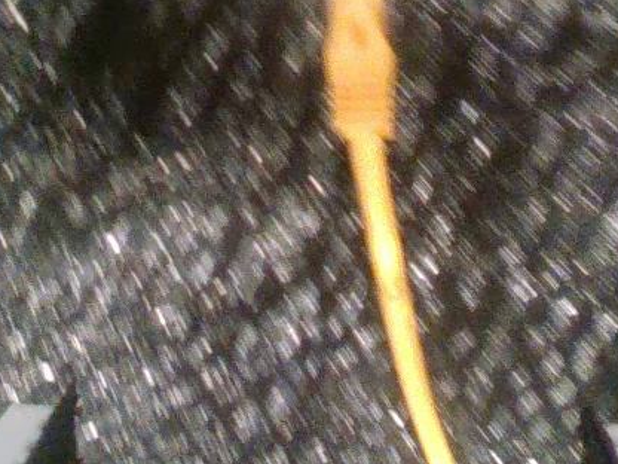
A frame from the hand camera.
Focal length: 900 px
(1) How far does the point at (438, 353) sit from the glittering black mat near (116, 296), in cm?
Solution: 7.6 centimeters
(2) I need to know if the glittering black mat near (116, 296) is closer than 8.4 centimeters to the camera. Write 1 for yes and 0 for no.
Solution: 0
(3) the camera and the point at (606, 326) less than 16 centimeters apart? Write 1 for yes and 0 for no.
Solution: 0
(4) how far between the point at (606, 326) and the point at (583, 235)
[cm]
Solution: 2.7 centimeters
